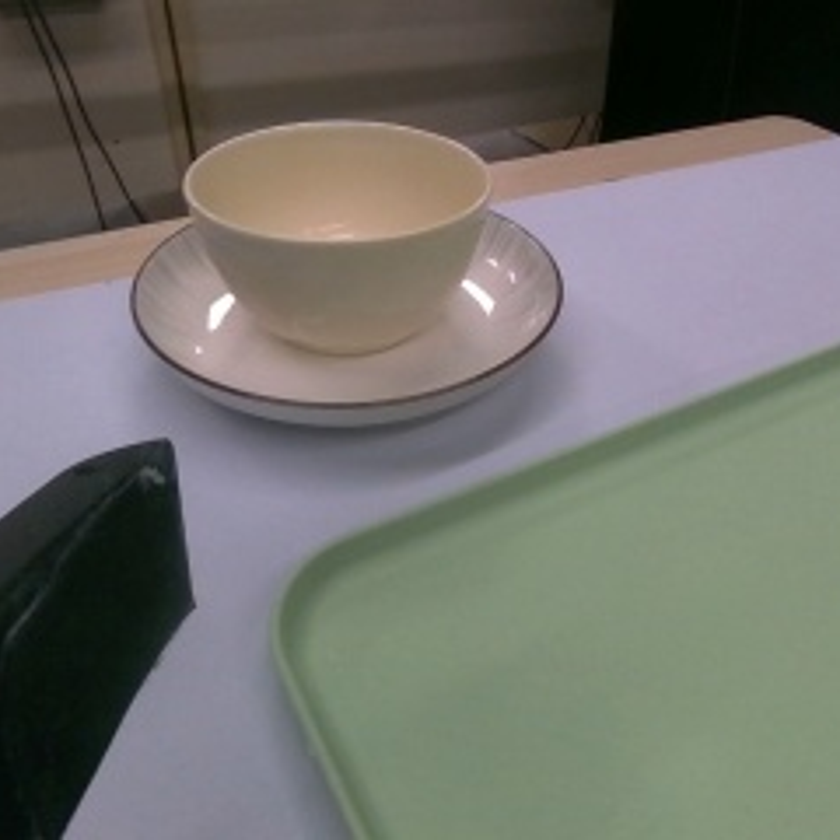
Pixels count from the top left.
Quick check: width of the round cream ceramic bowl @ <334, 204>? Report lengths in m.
0.101 m.

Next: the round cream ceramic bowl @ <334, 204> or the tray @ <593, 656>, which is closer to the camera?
The tray.

